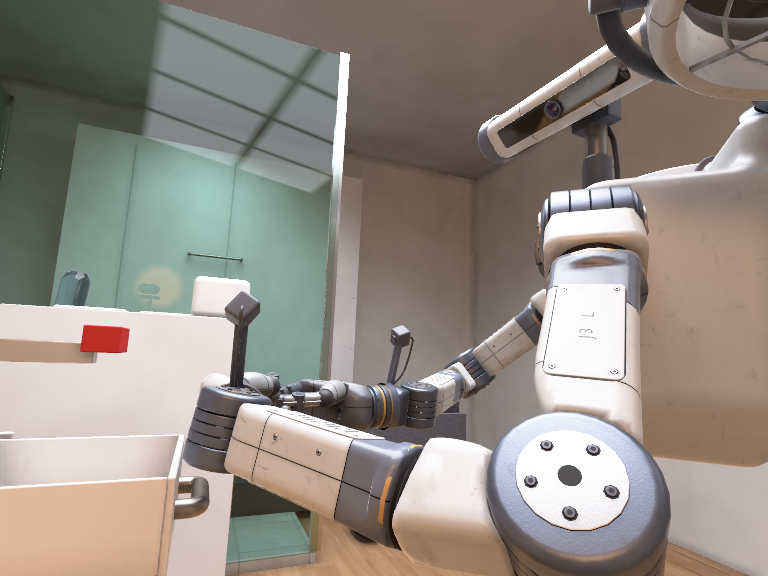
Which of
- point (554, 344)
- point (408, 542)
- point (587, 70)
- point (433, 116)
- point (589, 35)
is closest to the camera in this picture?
point (408, 542)

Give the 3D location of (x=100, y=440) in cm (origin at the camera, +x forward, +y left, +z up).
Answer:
(45.8, 29.7, -16.0)

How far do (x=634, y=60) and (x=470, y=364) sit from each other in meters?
0.58

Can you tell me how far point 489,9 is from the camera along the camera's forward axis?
7.372 ft

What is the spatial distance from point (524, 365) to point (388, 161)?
218.1 cm

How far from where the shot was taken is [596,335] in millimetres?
276

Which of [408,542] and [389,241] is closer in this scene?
[408,542]

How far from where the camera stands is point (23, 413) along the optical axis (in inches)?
44.76

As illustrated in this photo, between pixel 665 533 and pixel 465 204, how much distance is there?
433.7 cm

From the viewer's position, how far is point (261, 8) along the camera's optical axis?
7.560 feet

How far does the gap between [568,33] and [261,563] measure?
119.19 inches

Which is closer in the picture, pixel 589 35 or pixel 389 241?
pixel 589 35

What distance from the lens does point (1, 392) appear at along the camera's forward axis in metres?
1.12

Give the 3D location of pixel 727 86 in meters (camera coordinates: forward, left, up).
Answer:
(0.379, -0.298, 0.175)

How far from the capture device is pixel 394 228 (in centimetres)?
402.4

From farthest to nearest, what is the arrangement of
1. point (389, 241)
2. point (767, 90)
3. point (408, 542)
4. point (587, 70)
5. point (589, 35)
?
1. point (389, 241)
2. point (589, 35)
3. point (587, 70)
4. point (767, 90)
5. point (408, 542)

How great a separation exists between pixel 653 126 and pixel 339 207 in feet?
6.57

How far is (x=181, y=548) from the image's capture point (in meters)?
1.24

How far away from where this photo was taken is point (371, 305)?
12.622 feet

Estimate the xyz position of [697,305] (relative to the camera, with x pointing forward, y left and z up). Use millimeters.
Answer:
(423, -304, -17)

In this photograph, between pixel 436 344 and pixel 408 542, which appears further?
pixel 436 344

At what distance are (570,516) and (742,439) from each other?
1.108 ft

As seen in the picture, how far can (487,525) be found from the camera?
0.21 metres
